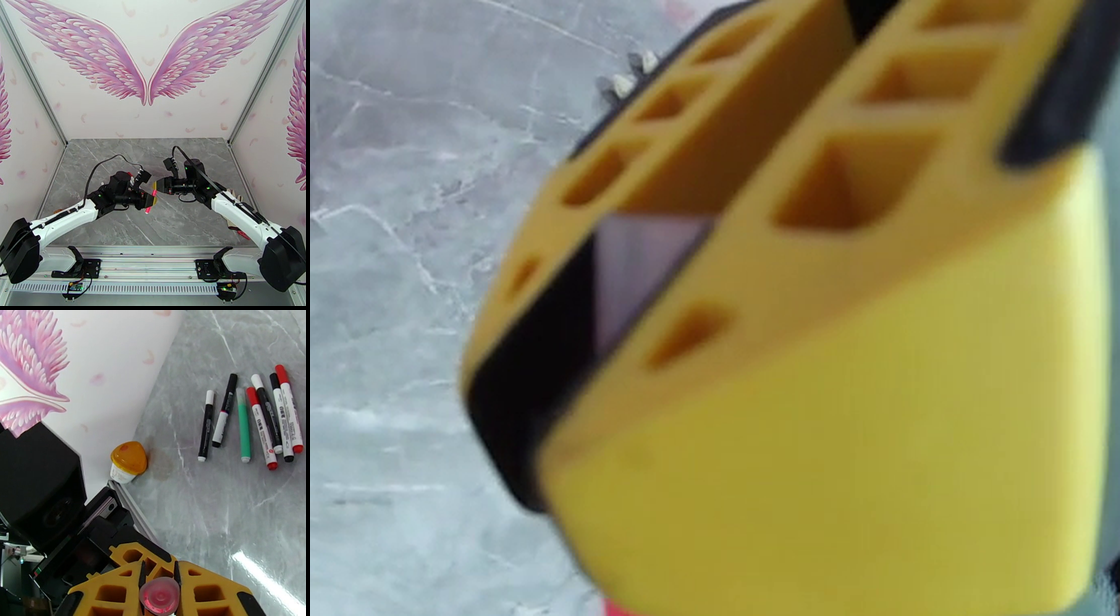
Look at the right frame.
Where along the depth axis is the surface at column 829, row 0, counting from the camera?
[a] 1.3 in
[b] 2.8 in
[b] 2.8 in
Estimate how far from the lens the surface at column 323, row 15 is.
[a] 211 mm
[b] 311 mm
[b] 311 mm
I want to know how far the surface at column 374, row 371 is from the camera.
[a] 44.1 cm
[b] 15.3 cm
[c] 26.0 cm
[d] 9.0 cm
[c] 26.0 cm
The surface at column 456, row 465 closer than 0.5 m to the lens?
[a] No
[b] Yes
[b] Yes
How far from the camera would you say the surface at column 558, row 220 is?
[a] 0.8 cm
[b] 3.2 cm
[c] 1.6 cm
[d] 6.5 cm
[d] 6.5 cm
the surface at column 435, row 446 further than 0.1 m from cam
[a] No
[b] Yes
[b] Yes
